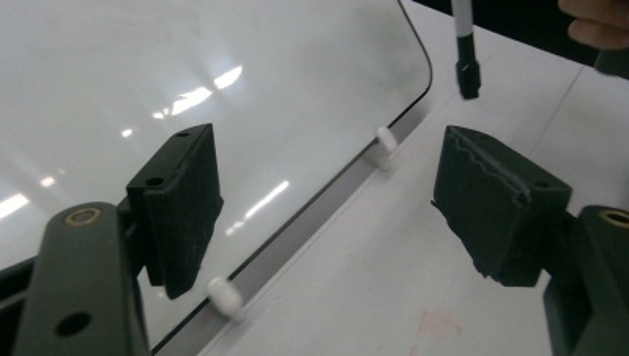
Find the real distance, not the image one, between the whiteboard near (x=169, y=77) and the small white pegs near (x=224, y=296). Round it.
approx. 5 inches

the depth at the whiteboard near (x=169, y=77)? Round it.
approx. 7 inches

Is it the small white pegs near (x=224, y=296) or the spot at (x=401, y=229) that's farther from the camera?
the spot at (x=401, y=229)

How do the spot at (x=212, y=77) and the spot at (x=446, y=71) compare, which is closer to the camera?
the spot at (x=212, y=77)

